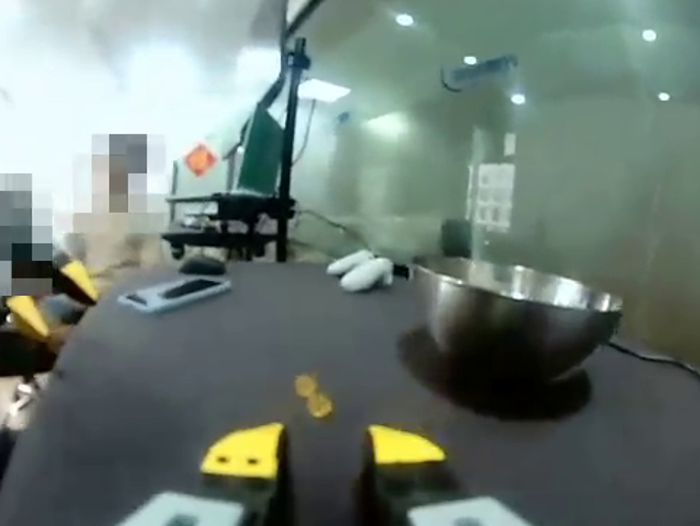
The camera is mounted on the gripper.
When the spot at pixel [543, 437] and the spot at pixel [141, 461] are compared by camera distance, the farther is the spot at pixel [543, 437].
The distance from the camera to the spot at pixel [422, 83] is 77.1 cm.
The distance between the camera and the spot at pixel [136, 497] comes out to 8.3 cm.
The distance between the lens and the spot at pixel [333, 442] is 15.5 cm.
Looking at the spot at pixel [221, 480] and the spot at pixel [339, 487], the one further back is the spot at pixel [339, 487].
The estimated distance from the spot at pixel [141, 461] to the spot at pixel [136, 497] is 2.6 cm.
